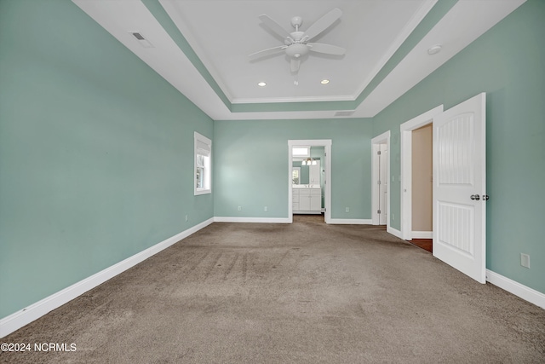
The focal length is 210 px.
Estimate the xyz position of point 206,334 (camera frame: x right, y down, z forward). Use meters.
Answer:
(-0.45, 1.04, 1.46)

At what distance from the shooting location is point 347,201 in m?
5.48

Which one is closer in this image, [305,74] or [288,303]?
[288,303]

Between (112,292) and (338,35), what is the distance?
3828mm

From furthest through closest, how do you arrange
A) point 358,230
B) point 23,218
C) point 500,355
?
point 358,230 > point 23,218 > point 500,355

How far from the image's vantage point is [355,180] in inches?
215

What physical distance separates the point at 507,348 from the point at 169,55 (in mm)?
4031

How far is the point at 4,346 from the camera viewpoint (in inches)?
52.4

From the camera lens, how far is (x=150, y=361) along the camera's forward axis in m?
1.24

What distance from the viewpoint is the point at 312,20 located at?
2535 mm

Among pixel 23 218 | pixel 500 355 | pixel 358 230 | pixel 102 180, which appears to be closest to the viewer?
pixel 500 355

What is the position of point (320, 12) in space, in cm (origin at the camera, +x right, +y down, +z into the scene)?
(54, -190, 240)

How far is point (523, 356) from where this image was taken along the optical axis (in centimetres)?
129

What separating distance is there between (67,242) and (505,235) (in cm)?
409

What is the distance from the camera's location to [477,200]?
7.41 ft

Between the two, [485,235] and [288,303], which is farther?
[485,235]

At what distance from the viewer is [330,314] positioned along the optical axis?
66.9 inches

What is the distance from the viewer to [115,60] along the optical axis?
237 centimetres

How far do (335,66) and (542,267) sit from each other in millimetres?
3377

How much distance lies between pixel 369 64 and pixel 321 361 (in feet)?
12.9

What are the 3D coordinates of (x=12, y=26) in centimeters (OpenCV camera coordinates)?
(-180, -108, 149)

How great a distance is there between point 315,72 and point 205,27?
75.5 inches

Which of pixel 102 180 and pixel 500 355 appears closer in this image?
pixel 500 355
